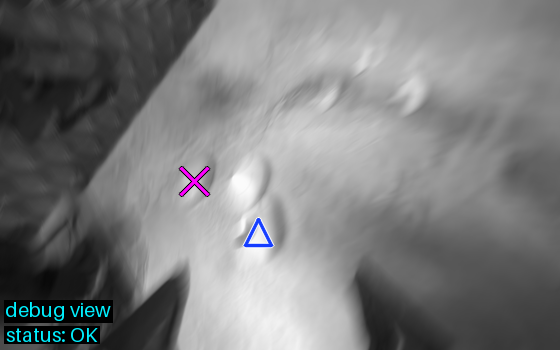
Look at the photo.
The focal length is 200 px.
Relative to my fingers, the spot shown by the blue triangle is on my left.
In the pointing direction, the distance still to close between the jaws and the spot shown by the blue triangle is 10.2 cm.
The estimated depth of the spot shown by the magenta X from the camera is 28.6 cm.
